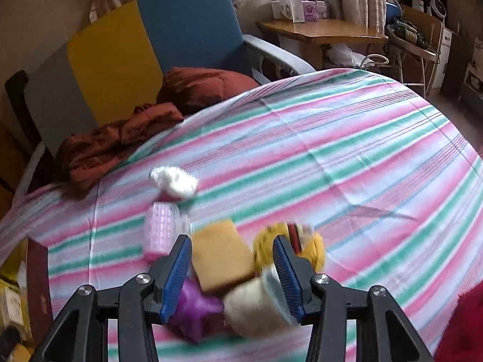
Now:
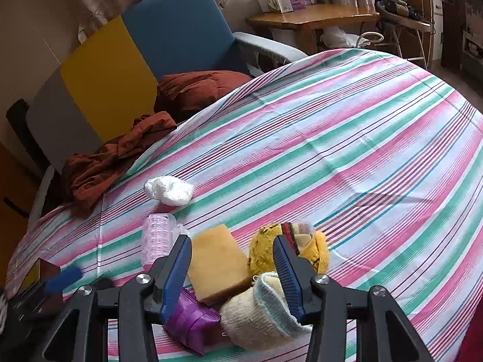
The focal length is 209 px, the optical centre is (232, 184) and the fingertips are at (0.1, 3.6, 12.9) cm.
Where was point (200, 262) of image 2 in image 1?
[205, 253]
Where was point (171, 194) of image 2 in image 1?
[176, 186]
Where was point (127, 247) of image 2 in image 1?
[125, 233]
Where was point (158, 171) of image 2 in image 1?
[161, 161]
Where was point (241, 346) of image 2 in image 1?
[241, 334]
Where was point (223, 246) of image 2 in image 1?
[228, 240]
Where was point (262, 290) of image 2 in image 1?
[270, 280]
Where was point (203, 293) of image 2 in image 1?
[208, 282]
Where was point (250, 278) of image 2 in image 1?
[255, 270]
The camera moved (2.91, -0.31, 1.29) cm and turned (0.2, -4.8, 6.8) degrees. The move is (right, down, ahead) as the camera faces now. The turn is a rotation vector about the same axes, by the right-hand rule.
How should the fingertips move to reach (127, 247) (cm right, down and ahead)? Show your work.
In image 1: (125, 233)
Lens distortion: too large to triangulate
Depth by eye: about 27.0 cm
Right of the camera: about -15.5 cm
Down from the camera: about 9.2 cm
From the fingertips = (right, down, depth) - fingertips = (-15.5, 9.2, 27.0) - (0.1, 3.6, 12.9) = (-15.6, 5.6, 14.1) cm
Between the fingers? no
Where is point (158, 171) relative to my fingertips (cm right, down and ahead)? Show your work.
In image 1: (161, 161)
Lens distortion: small
Without the rotation = (161, 161) rotated by (-0.2, 4.8, -6.8) degrees = (178, 170)
Parallax in x = 178 - 158 = 20 px
Pixels from centre = 178 - 232 = -54 px
Depth = (focal length * move right - pixels from centre * move ahead) / parallax = (209 * 2.91 - (-54) * 1.29) / 20 = (608.19 - (-69.66)) / 20 = 677.85 / 20 = 33.9 cm
Right of the camera: about -12.6 cm
Down from the camera: about -2.3 cm
From the fingertips = (right, down, depth) - fingertips = (-12.6, -2.3, 33.9) - (0.1, 3.6, 12.9) = (-12.7, -5.9, 21.0) cm
Between the fingers? no
